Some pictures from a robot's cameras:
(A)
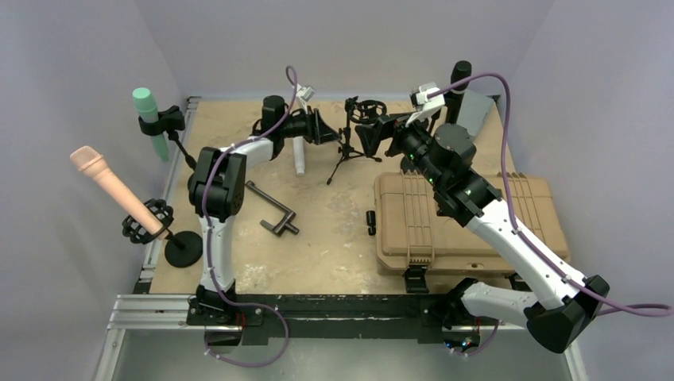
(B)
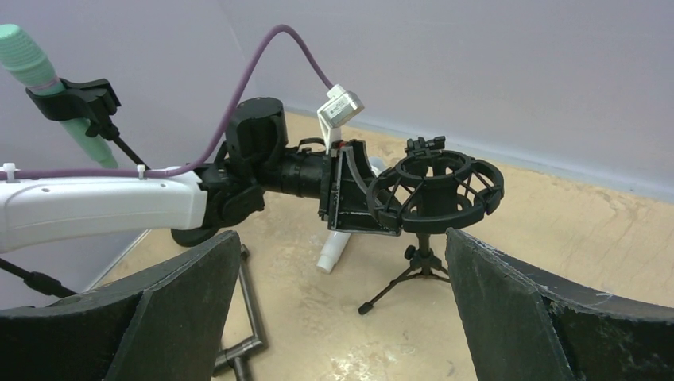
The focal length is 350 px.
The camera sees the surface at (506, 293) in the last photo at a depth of 9.6 cm.
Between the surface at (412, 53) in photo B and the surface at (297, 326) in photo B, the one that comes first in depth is the surface at (297, 326) in photo B.
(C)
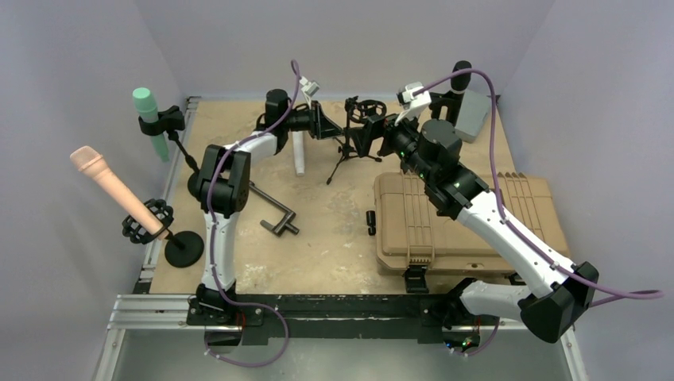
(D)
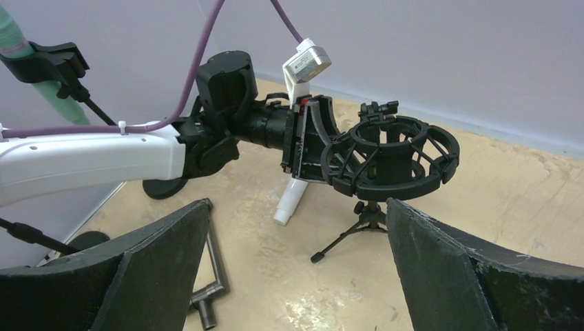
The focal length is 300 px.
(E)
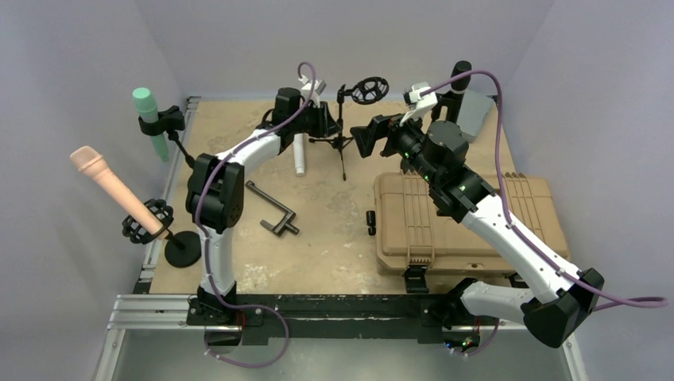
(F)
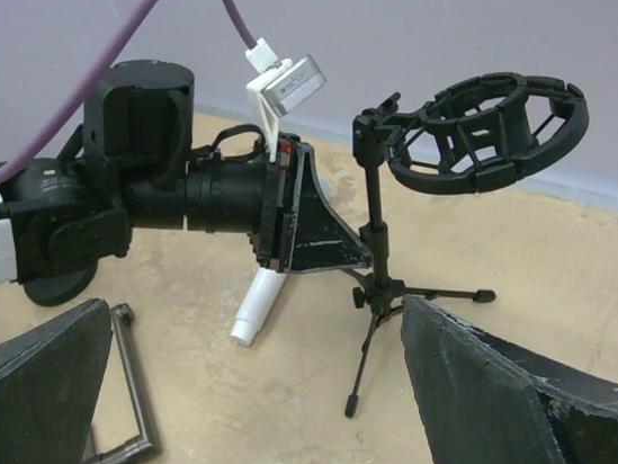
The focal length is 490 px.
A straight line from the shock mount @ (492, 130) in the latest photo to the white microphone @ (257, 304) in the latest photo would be 34.3 cm long.
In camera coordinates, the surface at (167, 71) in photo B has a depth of 71.9 cm.
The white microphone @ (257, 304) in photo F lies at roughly 54.3 cm from the camera.
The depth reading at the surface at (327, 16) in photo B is 63.8 cm.
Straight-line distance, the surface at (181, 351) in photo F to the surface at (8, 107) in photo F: 45.9 cm.
